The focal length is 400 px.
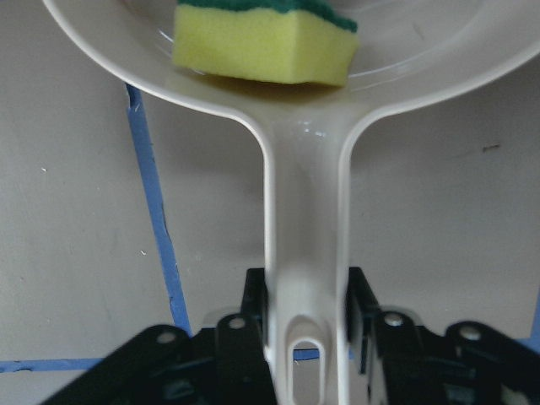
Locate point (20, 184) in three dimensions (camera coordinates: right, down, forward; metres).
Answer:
(-0.154, -0.010, 0.237)

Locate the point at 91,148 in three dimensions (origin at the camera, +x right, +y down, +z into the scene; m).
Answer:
(-0.107, -0.031, 0.228)

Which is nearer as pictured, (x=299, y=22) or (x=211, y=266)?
(x=299, y=22)

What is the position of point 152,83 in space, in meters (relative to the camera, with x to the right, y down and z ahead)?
(-0.047, -0.044, 0.149)

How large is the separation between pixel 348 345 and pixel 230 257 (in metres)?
0.119

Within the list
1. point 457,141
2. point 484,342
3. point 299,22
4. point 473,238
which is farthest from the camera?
point 473,238

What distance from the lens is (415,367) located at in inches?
3.44

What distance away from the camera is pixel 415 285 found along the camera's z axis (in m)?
0.253

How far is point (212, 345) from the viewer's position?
0.105m

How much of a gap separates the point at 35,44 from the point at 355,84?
6.65 inches

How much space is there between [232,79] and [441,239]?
0.158 metres

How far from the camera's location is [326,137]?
0.152 metres

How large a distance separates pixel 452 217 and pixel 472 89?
0.377ft

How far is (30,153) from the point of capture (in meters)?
0.230

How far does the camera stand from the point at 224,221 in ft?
0.792

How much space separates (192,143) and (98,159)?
0.057 meters

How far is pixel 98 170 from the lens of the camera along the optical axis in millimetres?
232

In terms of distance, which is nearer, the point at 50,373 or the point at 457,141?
the point at 457,141

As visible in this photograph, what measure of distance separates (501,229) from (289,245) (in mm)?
154

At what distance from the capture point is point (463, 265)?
0.247m

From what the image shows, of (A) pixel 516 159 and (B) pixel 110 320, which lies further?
(B) pixel 110 320

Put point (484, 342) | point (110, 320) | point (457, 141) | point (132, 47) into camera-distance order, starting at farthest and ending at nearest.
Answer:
point (110, 320)
point (457, 141)
point (132, 47)
point (484, 342)

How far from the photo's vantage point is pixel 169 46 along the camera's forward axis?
7.09 inches
